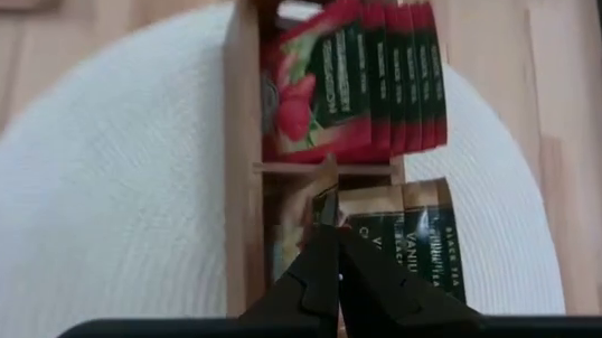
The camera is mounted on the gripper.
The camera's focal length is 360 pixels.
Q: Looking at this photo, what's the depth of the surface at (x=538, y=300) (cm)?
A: About 25.3 cm
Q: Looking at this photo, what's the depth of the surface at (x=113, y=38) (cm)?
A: About 18.7 cm
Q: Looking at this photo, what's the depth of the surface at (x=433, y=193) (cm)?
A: About 14.2 cm
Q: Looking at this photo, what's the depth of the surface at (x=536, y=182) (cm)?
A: About 27.4 cm
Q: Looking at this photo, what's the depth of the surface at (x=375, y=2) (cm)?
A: About 15.8 cm
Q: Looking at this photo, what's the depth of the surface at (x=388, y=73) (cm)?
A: About 14.7 cm
